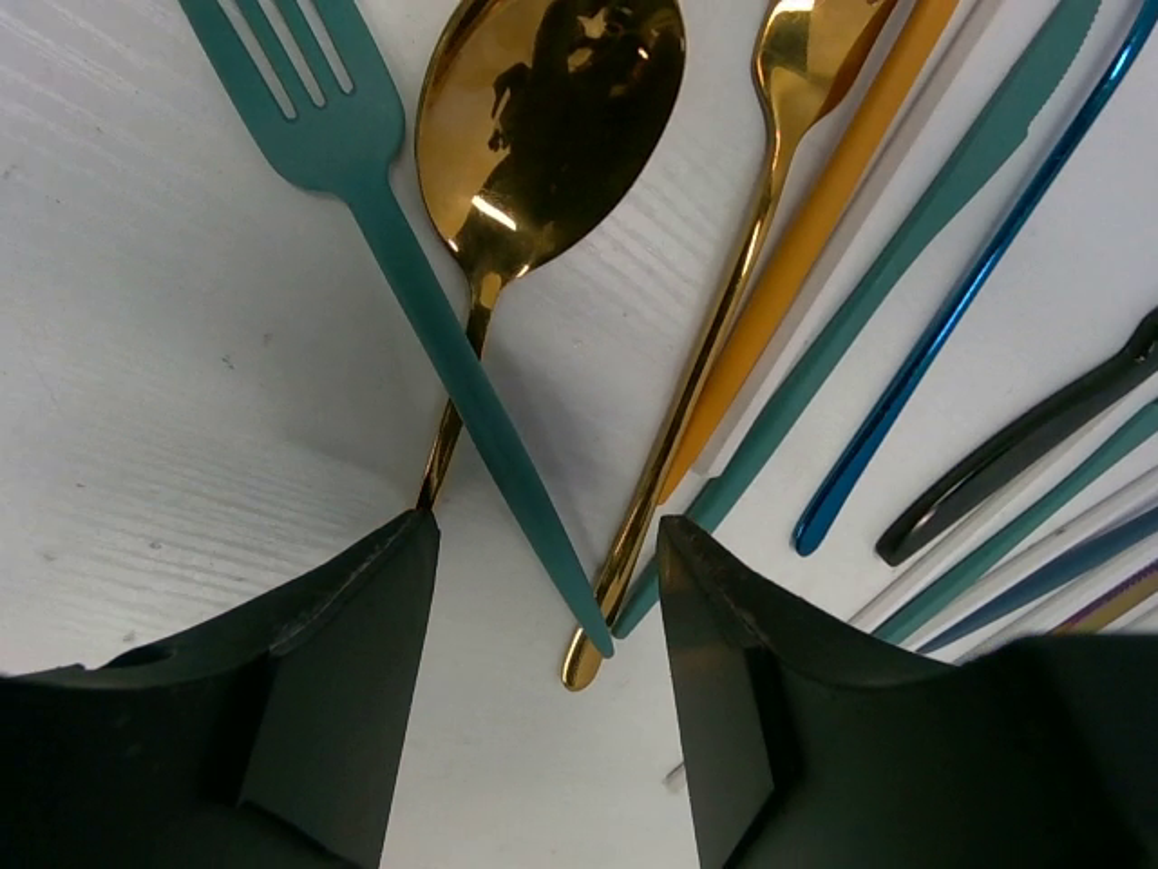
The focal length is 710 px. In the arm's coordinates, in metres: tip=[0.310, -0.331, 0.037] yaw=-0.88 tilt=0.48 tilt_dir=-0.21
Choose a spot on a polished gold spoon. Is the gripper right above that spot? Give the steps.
Polished gold spoon: at (549, 95)
Where the gripper would land: (528, 495)
Offset right in the image ≈ 0.006 m
Offset up in the image ≈ 0.081 m
Image right, in the arm's axes = (cos(yaw), sin(yaw)) = (cos(-0.88), sin(-0.88)) = (0.637, -0.771)
Image up, in the arm's axes = (-sin(yaw), cos(yaw)) = (0.771, 0.637)
Move = offset right * image right + offset up * image up = 0.006 * (0.637, -0.771) + 0.081 * (0.771, 0.637) = (0.066, 0.047) m
New position = tip + move = (0.310, -0.331) + (0.066, 0.047) = (0.376, -0.284) m
Length of the move = sqrt(0.066^2 + 0.047^2) = 0.081 m
Lined up (within 0.02 m)? 0.081 >= 0.02, so no
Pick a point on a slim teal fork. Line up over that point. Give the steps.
Slim teal fork: at (335, 145)
Where the gripper would land: (528, 495)
Offset right in the image ≈ -0.028 m
Offset up in the image ≈ 0.075 m
Image right, in the arm's axes = (cos(yaw), sin(yaw)) = (cos(-0.88), sin(-0.88)) = (0.637, -0.771)
Image up, in the arm's axes = (-sin(yaw), cos(yaw)) = (0.771, 0.637)
Move = offset right * image right + offset up * image up = -0.028 * (0.637, -0.771) + 0.075 * (0.771, 0.637) = (0.040, 0.069) m
New position = tip + move = (0.310, -0.331) + (0.040, 0.069) = (0.350, -0.262) m
Length of the move = sqrt(0.040^2 + 0.069^2) = 0.080 m
Lined up to begin with (within 0.02 m)? 0.080 >= 0.02, so no
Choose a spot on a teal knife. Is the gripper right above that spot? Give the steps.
Teal knife: at (999, 131)
Where the gripper would land: (528, 495)
Offset right in the image ≈ 0.109 m
Offset up in the image ≈ 0.069 m
Image right, in the arm's axes = (cos(yaw), sin(yaw)) = (cos(-0.88), sin(-0.88)) = (0.637, -0.771)
Image up, in the arm's axes = (-sin(yaw), cos(yaw)) = (0.771, 0.637)
Move = offset right * image right + offset up * image up = 0.109 * (0.637, -0.771) + 0.069 * (0.771, 0.637) = (0.123, -0.040) m
New position = tip + move = (0.310, -0.331) + (0.123, -0.040) = (0.433, -0.371) m
Length of the move = sqrt(0.123^2 + (-0.040)^2) = 0.129 m
Lined up (within 0.02 m)? 0.129 >= 0.02, so no
